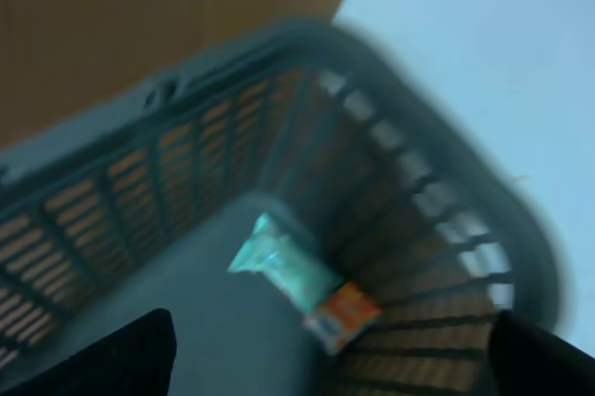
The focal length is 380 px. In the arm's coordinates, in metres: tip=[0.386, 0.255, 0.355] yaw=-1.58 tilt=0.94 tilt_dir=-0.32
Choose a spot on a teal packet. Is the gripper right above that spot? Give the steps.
Teal packet: pixel (284, 258)
Spot straight below the gripper: (200, 355)
Gap right in the image ≈ 0.073 m
Gap up in the image ≈ 0.103 m
Image right, in the arm's axes = (cos(yaw), sin(yaw)) = (cos(-1.58), sin(-1.58)) = (-0.009, -1.000)
Image up, in the arm's axes = (-sin(yaw), cos(yaw)) = (1.000, -0.009)
Move = gap right × image right + gap up × image up = 0.073 × (-0.009, -1.000) + 0.103 × (1.000, -0.009) = (0.102, -0.074) m
Goal = tip + move = (0.386, 0.255) + (0.102, -0.074) = (0.488, 0.181) m
Distance to move = √(0.102² + (-0.074)²) = 0.126 m
Lined up (within 0.02 m)? 0.126 ≥ 0.02, so no
